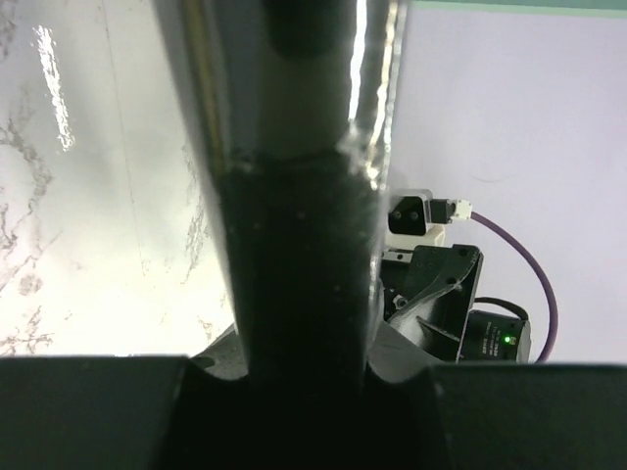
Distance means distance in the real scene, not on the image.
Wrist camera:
What's the distance between the spot at pixel (573, 92) and the spot at pixel (197, 201)?
Answer: ~0.597 m.
Hey, which is nearer the camera, the spot at pixel (463, 105) or the spot at pixel (74, 246)?
Answer: The spot at pixel (74, 246).
Let me check the distance from the spot at pixel (463, 105) to the spot at pixel (491, 374).
Answer: ~0.716 m.
0.01 m — is the spot at pixel (491, 374) closer than that to the camera? Reply YES or NO.
Answer: NO.
What's the range from the camera to the spot at pixel (573, 92)?
Answer: ~0.592 m.
What is the distance between the camera and the spot at pixel (197, 201)?
Answer: ~0.340 m.
